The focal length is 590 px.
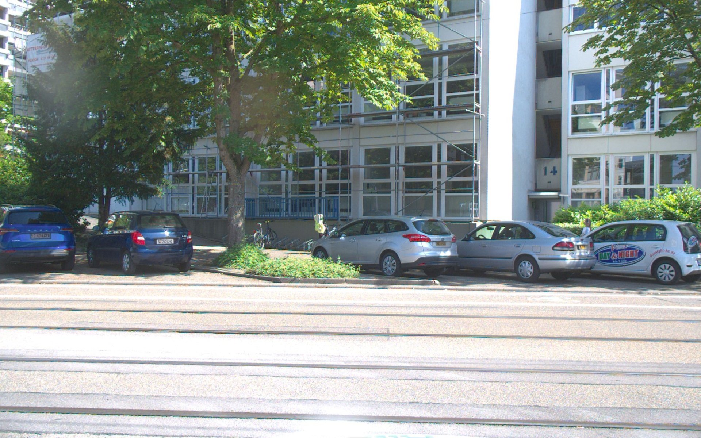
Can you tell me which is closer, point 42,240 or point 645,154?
point 42,240

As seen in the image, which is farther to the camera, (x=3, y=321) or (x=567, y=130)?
(x=567, y=130)

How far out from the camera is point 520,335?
7177 millimetres

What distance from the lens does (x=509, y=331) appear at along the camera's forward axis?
7452 millimetres

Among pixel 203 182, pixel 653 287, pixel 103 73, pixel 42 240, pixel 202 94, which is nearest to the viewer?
pixel 653 287

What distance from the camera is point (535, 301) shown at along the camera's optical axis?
10267mm

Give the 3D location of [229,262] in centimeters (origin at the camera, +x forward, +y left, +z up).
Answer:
(1547, 333, -117)

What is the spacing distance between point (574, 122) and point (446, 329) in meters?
24.0

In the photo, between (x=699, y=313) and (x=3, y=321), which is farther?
(x=699, y=313)

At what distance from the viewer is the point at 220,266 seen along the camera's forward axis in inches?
632

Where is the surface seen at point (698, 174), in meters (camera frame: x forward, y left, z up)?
(24.80, -14.40, 1.64)

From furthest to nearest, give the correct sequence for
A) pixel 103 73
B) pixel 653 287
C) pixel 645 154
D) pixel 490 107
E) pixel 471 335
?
pixel 645 154 → pixel 490 107 → pixel 103 73 → pixel 653 287 → pixel 471 335

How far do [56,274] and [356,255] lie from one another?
294 inches

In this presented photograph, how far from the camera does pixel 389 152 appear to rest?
2413 cm

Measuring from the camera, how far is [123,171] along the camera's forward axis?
22658mm

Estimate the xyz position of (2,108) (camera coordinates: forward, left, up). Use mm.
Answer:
(47609, 28543, 8194)

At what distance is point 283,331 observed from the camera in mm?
7306

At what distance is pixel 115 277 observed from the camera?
45.8 feet

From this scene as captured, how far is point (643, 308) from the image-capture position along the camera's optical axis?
9491mm

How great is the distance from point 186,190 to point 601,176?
1996cm

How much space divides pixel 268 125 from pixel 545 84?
17.5 m

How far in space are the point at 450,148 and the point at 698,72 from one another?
39.0 feet

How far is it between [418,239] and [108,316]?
24.3 feet
